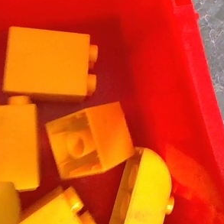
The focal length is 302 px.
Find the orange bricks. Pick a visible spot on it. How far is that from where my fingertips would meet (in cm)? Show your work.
Where the fingertips would meet: at (143, 200), depth ≈ 9.4 cm
Orange bricks: at (48, 63), depth ≈ 14.3 cm
Forward = object depth - fingertip depth = 14.3 - 9.4 = 4.9 cm
Right of the fingertips ≈ -4.5 cm
Down from the fingertips ≈ -4.7 cm
Total distance = √(forward² + right² + down²) = √(4.9² + (-4.5)² + (-4.7)²) = 8.1 cm
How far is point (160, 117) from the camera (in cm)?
16.7
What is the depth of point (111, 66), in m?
0.18
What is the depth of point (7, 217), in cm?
9.2
